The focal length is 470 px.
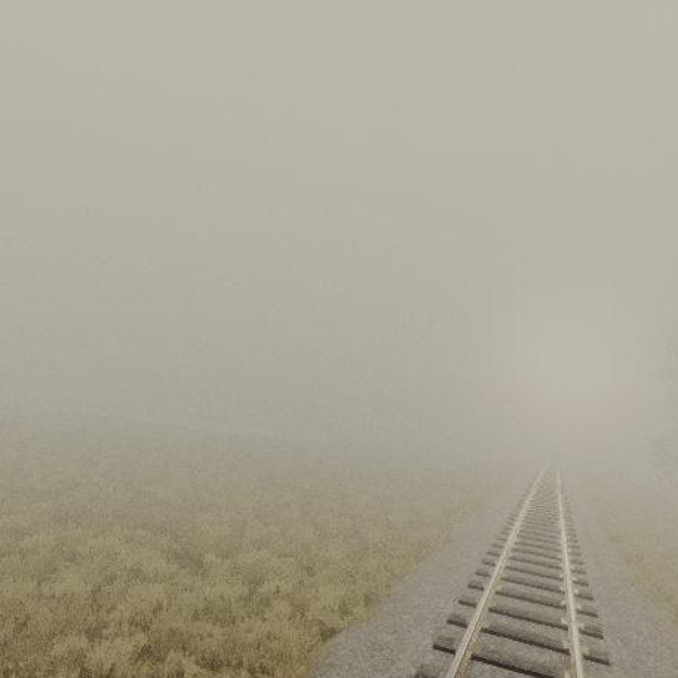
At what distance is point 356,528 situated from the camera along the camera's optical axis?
14.7 meters

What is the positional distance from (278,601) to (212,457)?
19.9 meters

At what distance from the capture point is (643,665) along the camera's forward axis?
7.77 meters

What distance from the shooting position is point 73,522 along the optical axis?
12.7m

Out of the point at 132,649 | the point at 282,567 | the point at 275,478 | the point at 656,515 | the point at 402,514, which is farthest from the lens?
the point at 656,515

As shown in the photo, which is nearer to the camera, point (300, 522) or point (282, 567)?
point (282, 567)

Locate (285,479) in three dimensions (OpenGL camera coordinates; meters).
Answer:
(-2.38, -6.77, -24.41)

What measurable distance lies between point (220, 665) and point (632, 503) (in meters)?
33.2

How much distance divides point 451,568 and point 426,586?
177 centimetres

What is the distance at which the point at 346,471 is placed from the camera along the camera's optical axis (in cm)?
2998

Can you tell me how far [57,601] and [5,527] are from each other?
4.80 metres

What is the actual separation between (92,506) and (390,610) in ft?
30.1

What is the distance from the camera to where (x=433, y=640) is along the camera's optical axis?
25.2 ft

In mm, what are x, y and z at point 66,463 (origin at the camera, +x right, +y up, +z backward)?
(-10521, -4791, -20705)

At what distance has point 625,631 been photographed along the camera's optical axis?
900 cm

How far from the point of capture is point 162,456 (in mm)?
27956

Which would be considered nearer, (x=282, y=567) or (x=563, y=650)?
(x=563, y=650)

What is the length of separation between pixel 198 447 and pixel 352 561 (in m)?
24.4

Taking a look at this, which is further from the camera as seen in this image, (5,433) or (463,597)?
(5,433)

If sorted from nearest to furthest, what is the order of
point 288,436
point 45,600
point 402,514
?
1. point 45,600
2. point 402,514
3. point 288,436

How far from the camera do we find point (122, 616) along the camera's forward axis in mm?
8512
